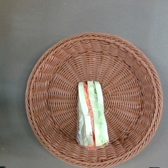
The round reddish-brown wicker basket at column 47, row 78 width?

Just about 29.3 cm.

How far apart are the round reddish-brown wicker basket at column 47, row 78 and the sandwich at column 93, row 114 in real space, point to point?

Straight line: 14.6 cm.

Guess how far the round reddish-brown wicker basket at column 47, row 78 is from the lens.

It's 54.7 cm away.

